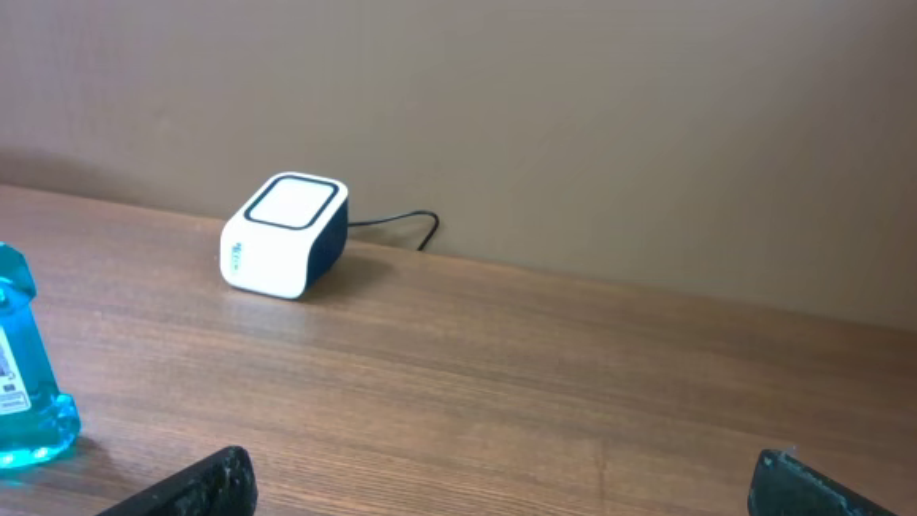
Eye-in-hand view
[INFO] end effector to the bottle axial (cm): 15
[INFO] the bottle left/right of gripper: left
